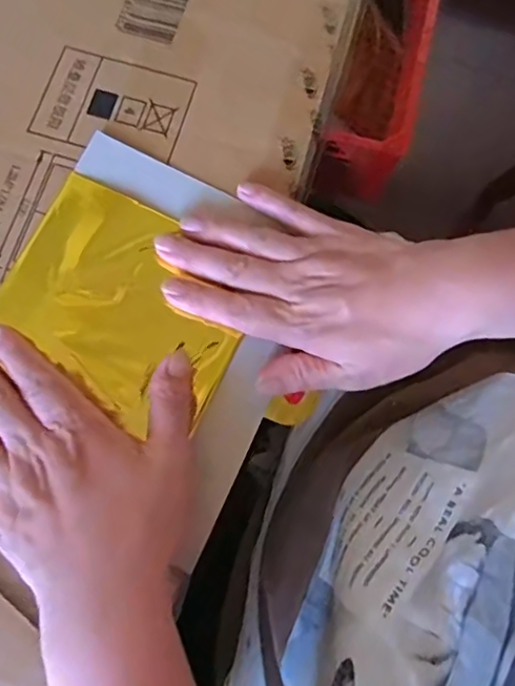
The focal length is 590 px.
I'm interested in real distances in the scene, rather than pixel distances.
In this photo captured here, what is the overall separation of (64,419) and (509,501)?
0.665 feet

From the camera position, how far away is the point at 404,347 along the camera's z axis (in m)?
0.31

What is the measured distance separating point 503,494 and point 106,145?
0.28 m

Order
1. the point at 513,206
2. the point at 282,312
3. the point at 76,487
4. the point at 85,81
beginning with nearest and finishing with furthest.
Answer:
the point at 76,487, the point at 282,312, the point at 85,81, the point at 513,206

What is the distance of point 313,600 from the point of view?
0.37 meters

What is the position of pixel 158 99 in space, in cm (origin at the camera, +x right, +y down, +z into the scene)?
(-6.3, -15.6, 35.5)

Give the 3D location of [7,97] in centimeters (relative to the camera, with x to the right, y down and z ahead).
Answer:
(-15.7, -15.6, 35.1)

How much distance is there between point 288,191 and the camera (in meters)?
0.35

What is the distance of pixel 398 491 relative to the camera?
34.4cm

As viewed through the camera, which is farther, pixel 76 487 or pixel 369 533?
pixel 369 533

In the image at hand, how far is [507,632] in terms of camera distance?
21.3cm

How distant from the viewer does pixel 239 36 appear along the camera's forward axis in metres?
0.36

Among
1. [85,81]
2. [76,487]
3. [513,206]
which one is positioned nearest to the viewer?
[76,487]

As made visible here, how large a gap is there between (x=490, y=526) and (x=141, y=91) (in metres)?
0.30

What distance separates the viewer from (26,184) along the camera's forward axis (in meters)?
0.34

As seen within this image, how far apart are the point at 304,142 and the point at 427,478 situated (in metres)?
0.21

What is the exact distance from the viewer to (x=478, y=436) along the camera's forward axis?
32.3 centimetres

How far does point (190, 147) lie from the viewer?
0.35 m

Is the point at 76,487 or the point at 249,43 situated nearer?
the point at 76,487

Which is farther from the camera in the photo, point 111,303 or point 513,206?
point 513,206

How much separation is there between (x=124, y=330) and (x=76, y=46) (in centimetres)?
19.1

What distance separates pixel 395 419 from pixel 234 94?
0.23 meters

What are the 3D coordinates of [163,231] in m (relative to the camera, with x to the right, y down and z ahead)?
(-0.055, -0.068, 0.341)
